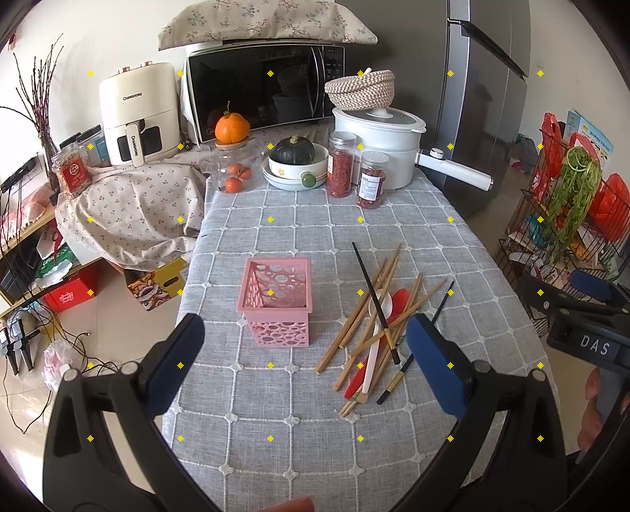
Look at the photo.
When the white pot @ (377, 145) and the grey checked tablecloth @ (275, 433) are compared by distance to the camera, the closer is the grey checked tablecloth.
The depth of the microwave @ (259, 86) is 52.0 cm.
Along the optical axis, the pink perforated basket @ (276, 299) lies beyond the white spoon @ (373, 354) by 5.8 cm.
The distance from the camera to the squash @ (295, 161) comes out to 53.1 cm.
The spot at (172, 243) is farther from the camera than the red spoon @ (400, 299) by 30.6 cm.
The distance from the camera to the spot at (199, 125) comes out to 50.8 cm.
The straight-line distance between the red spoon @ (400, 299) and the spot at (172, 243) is 62.2 cm.
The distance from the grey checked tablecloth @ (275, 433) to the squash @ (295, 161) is 51.6 cm.
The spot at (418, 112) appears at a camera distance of 60.5 cm.
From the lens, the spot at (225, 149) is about 50.9 cm away.
